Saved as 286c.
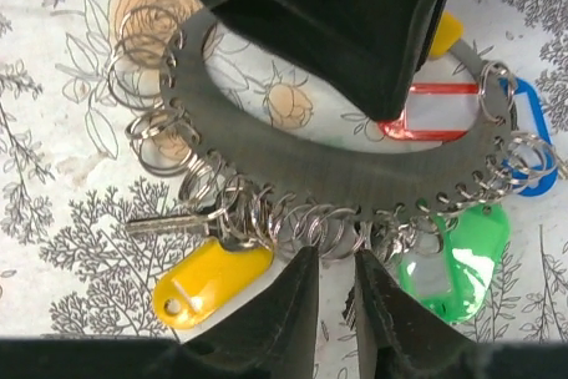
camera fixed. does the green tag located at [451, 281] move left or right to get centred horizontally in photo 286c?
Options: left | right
left
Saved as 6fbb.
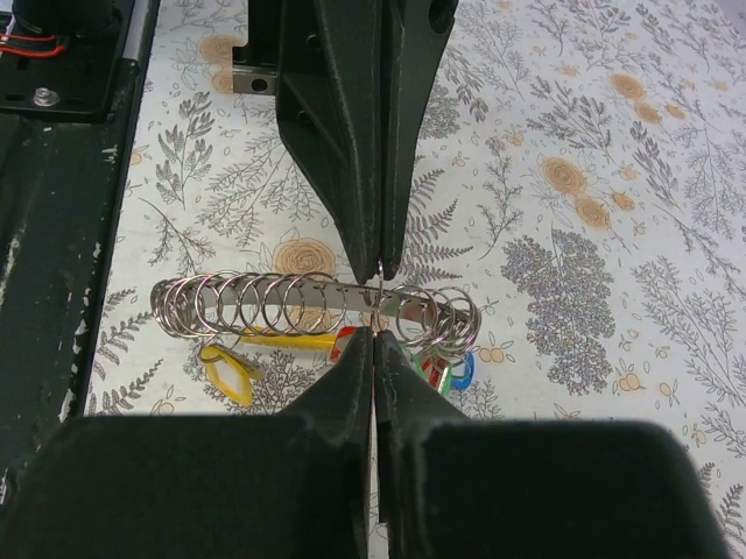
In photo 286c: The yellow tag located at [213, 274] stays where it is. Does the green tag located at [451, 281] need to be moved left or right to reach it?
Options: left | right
left
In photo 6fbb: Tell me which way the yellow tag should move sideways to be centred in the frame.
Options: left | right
right
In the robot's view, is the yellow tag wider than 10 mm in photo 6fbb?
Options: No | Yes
Yes
